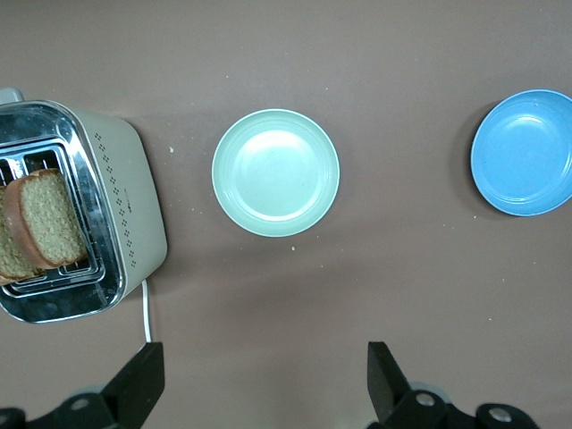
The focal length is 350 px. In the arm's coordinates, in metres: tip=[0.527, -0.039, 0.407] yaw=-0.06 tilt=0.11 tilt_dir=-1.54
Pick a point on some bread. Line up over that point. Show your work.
Bread: at (45, 230)
Spot straight below the gripper: (279, 208)
Gap right in the image: about -0.245 m
Gap up in the image: about 0.015 m (measured in the arm's xy plane; from this camera angle, the point appears below the landing spot)
Image right, in the arm's axes = (cos(yaw), sin(yaw)) = (cos(-0.06), sin(-0.06)) = (0.998, -0.060)
Image up, in the arm's axes = (-sin(yaw), cos(yaw)) = (0.060, 0.998)
Move = gap right * image right + gap up * image up = -0.245 * (0.998, -0.060) + 0.015 * (0.060, 0.998) = (-0.244, 0.030) m
Target = tip + move = (0.527, -0.039) + (-0.244, 0.030) = (0.283, -0.009) m
Distance to move = sqrt((-0.244)^2 + 0.030^2) = 0.246 m
Lined up to begin with (within 0.02 m)? 0.246 >= 0.02, so no
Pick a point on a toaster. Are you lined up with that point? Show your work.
Toaster: at (96, 149)
Spot straight below the gripper: (279, 208)
Gap right in the image: about -0.206 m
Gap up in the image: about 0.098 m
Image right, in the arm's axes = (cos(yaw), sin(yaw)) = (cos(-0.06), sin(-0.06)) = (0.998, -0.060)
Image up, in the arm's axes = (-sin(yaw), cos(yaw)) = (0.060, 0.998)
Move = gap right * image right + gap up * image up = -0.206 * (0.998, -0.060) + 0.098 * (0.060, 0.998) = (-0.200, 0.110) m
Target = tip + move = (0.527, -0.039) + (-0.200, 0.110) = (0.327, 0.071) m
Distance to move = sqrt((-0.200)^2 + 0.110^2) = 0.228 m
Lined up (within 0.02 m)? 0.228 >= 0.02, so no
